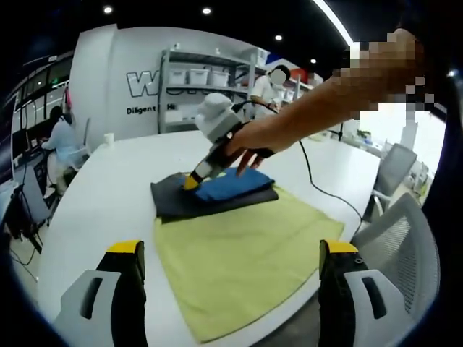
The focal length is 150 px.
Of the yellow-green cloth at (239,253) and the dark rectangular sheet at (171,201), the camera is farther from the dark rectangular sheet.
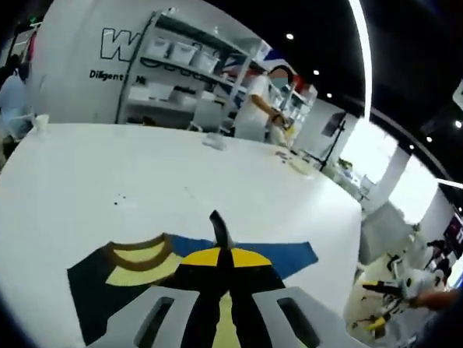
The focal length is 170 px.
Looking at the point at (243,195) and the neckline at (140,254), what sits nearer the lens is the neckline at (140,254).
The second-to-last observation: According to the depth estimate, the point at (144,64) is 1754 mm from the camera.
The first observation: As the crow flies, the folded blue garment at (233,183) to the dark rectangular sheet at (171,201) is 176 mm.
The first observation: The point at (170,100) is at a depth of 2324 mm.
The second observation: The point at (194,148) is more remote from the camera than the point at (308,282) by 474 mm.
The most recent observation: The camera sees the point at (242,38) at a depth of 2306 mm.
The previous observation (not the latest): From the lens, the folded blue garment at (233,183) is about 427 mm away.
